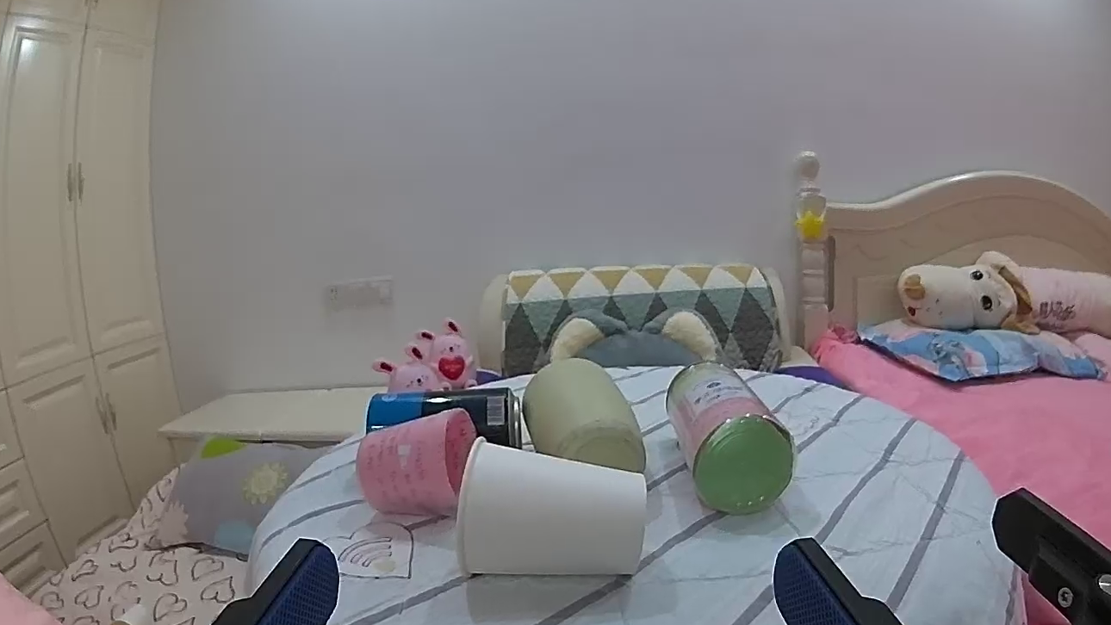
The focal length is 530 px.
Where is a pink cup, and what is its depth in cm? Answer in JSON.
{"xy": [414, 466], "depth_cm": 31.2}
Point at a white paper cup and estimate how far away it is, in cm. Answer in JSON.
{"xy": [552, 513], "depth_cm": 24.1}
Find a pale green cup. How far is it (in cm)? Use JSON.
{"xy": [586, 423], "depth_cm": 33.2}
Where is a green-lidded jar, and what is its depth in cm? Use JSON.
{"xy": [729, 440], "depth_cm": 30.1}
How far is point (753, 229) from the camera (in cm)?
130.8
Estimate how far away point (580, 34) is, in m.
1.215
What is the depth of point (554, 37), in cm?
122.7
